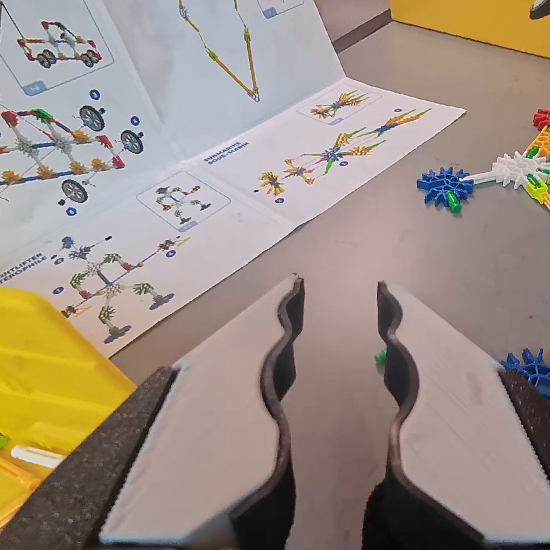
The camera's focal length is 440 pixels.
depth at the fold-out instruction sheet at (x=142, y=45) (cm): 37
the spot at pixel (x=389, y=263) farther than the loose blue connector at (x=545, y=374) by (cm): 8
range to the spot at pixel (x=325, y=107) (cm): 42
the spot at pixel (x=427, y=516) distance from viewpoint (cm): 6
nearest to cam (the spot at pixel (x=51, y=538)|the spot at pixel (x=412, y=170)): spot at pixel (x=51, y=538)
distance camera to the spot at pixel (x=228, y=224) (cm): 32
